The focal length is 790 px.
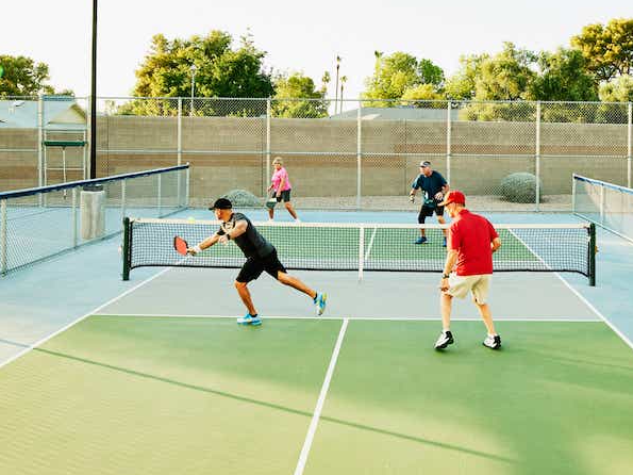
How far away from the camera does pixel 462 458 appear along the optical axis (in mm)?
6021

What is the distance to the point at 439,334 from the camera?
958cm

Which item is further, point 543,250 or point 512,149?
point 512,149

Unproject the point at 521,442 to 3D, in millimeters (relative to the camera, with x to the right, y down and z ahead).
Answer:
(1644, 1616, 6287)

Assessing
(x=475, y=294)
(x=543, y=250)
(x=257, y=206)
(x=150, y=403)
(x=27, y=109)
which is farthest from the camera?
(x=27, y=109)

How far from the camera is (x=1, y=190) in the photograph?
2776 centimetres

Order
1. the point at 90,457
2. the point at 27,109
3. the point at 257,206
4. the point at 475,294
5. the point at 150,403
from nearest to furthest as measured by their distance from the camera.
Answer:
the point at 90,457 → the point at 150,403 → the point at 475,294 → the point at 257,206 → the point at 27,109

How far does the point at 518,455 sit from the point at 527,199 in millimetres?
20474

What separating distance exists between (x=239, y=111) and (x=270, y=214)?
3027cm

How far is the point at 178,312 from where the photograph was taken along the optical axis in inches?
431

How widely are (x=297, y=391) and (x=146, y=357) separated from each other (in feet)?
6.72

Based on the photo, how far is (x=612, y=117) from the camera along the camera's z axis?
3408cm

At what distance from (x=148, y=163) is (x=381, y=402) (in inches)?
808

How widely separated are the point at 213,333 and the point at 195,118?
17877 millimetres

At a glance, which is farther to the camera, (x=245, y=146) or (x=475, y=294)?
(x=245, y=146)

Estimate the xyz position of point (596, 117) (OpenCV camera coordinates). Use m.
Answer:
(10.31, -4.39, 27.80)

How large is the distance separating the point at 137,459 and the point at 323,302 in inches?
180

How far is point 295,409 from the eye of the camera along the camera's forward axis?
282 inches

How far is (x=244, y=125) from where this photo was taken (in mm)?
26853

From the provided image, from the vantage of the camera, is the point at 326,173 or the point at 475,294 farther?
the point at 326,173

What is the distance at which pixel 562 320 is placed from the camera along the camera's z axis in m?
10.3

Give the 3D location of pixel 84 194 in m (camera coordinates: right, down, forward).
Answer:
(-4.78, -0.95, 17.17)

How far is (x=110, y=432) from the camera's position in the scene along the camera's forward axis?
6.76 meters
